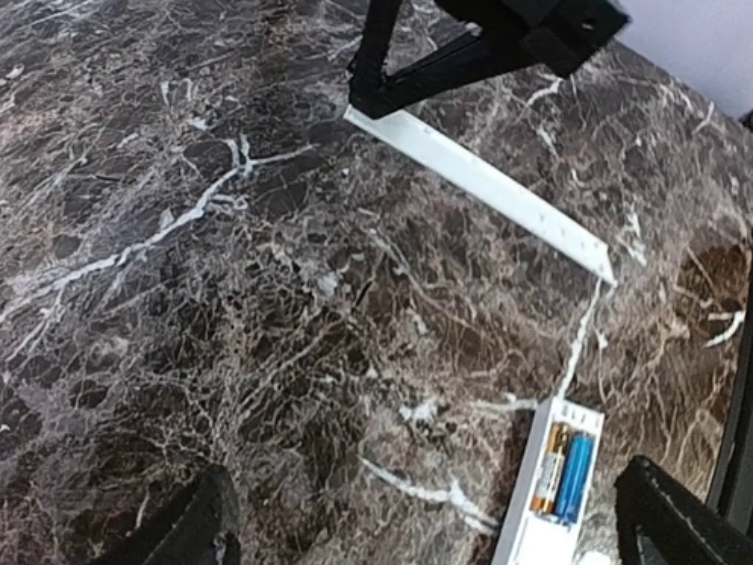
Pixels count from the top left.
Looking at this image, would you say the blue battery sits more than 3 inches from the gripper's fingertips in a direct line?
Yes
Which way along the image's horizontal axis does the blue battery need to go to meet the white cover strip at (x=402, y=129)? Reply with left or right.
Left
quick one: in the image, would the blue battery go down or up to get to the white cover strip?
Up
